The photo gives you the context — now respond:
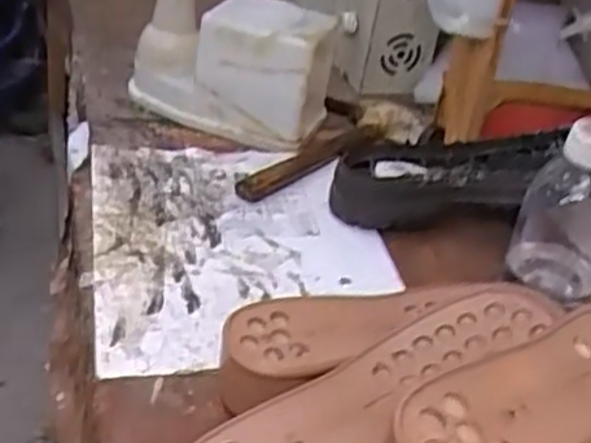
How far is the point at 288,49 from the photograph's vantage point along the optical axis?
0.826 metres

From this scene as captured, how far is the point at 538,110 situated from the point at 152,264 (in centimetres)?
45.4

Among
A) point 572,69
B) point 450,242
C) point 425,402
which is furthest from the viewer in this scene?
point 572,69

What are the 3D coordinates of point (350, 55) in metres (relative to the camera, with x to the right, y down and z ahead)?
(0.066, -0.200, 1.019)

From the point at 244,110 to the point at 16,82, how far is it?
1.627 metres

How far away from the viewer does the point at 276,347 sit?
517 millimetres

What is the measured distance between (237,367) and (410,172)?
12.08 inches

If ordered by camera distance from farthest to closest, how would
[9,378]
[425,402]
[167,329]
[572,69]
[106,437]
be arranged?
[9,378] > [572,69] > [167,329] > [106,437] > [425,402]

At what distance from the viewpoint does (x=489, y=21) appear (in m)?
0.769

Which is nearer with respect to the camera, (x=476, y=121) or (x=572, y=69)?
(x=476, y=121)

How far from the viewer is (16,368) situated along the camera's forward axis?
61.17 inches

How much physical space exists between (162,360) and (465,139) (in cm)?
39.2

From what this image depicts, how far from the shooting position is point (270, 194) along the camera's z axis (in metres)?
0.758

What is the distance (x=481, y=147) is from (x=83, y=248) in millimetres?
377

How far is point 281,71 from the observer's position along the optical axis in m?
0.838

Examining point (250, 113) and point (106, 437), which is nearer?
point (106, 437)

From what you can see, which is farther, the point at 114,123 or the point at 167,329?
the point at 114,123

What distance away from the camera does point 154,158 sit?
2.577 feet

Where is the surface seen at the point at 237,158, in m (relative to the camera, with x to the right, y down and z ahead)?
(-0.056, -0.061, 0.824)

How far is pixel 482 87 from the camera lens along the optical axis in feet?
2.606

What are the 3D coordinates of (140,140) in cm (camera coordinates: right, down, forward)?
(-15.2, -7.9, 82.2)

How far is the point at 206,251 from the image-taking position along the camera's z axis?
674mm

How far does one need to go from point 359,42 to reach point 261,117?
21.8 cm
